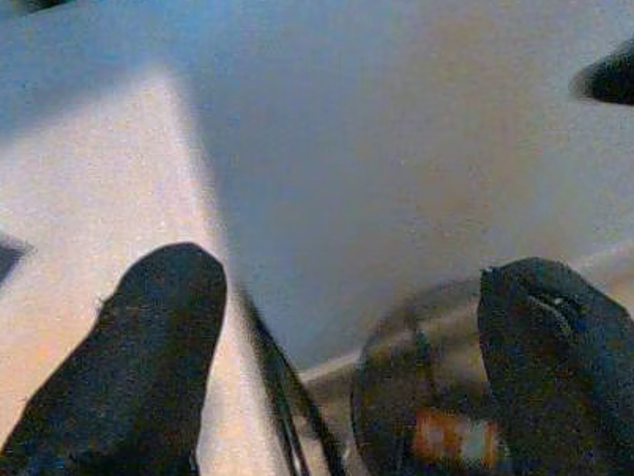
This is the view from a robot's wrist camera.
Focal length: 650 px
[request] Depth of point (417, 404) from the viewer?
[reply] 0.828 metres
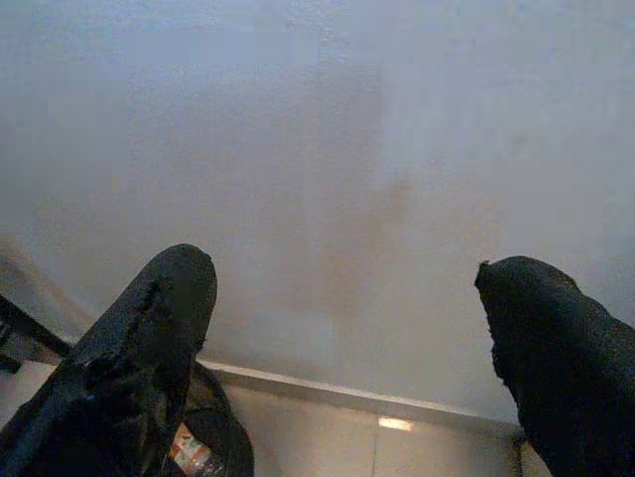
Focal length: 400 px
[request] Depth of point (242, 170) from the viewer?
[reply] 0.307 metres
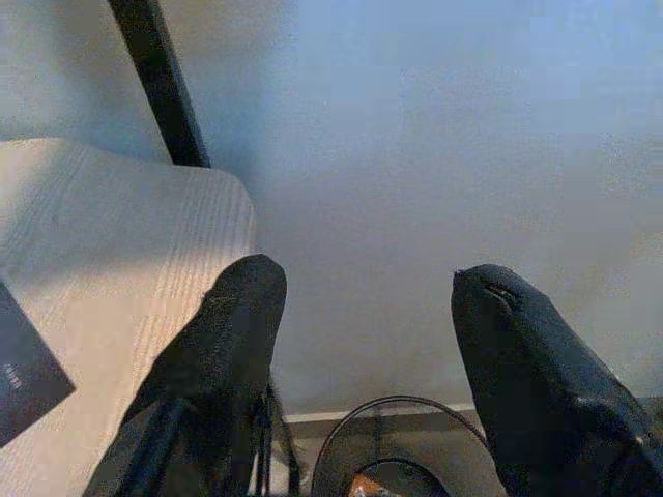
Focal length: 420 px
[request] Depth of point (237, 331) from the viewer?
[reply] 0.071 metres
